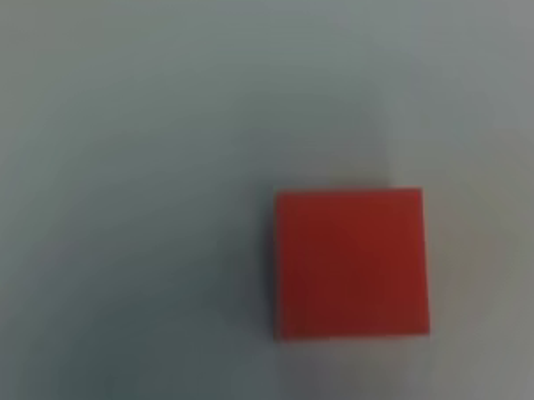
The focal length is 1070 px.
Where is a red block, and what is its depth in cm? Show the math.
Location: (351, 275)
Endpoints: (277, 266), (425, 262)
Apparent span = sqrt((425 - 277)^2 + (266 - 262)^2) = 148 px
Actual span ≈ 4.0 cm
Depth = focal length * actual span / apparent span = 1070 * 4.0 / 148 = 28.9 cm
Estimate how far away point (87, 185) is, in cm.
34.1
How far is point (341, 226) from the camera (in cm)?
29.3
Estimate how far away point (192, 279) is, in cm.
33.4
